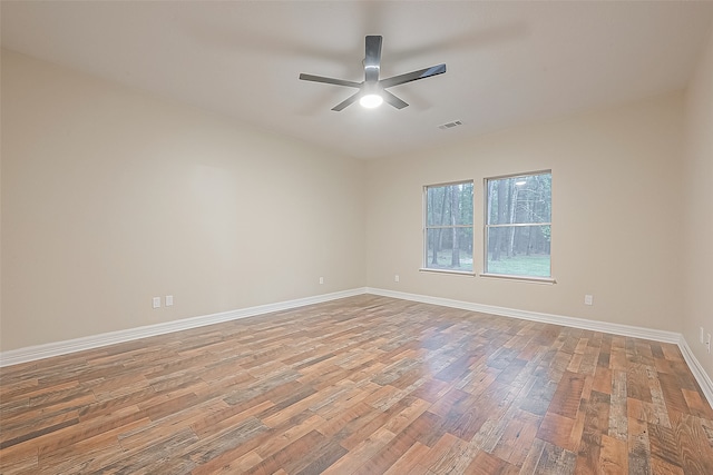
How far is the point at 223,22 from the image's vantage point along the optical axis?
235 centimetres

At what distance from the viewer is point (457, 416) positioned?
1973 millimetres

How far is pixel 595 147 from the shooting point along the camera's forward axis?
153 inches

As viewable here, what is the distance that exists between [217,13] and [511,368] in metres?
3.74

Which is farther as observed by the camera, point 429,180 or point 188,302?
point 429,180

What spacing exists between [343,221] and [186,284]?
3.02 metres

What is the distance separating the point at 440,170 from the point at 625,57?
2.84 m

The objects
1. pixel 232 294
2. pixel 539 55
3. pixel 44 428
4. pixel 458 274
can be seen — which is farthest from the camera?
pixel 458 274

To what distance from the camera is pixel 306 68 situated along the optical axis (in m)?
2.93

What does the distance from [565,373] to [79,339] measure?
15.3ft

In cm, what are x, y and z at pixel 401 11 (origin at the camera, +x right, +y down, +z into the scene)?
(33, -164, 220)

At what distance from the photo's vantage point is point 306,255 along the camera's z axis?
536 cm

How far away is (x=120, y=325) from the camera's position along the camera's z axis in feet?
11.1

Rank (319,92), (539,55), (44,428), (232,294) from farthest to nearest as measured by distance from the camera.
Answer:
1. (232,294)
2. (319,92)
3. (539,55)
4. (44,428)

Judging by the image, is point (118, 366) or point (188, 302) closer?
point (118, 366)

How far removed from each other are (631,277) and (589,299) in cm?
51

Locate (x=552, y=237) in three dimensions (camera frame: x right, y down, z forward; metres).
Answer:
(2.71, 0.00, 4.21)

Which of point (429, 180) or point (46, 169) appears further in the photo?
point (429, 180)

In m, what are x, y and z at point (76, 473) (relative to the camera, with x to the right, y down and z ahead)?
(-1.37, 1.16, 1.49)

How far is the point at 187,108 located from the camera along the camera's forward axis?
389 cm

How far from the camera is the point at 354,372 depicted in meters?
2.63

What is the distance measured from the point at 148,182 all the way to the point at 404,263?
424cm

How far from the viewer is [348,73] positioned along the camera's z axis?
304cm
